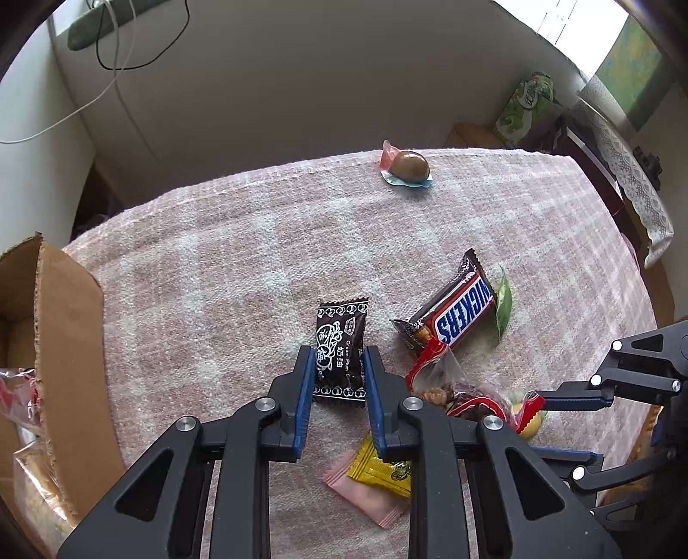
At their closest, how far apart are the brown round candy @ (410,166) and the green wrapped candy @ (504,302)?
8.1 cm.

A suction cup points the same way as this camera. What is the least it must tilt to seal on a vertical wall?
66 degrees.

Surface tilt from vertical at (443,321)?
85 degrees.

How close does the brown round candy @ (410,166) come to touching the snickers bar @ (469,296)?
6.3 cm.

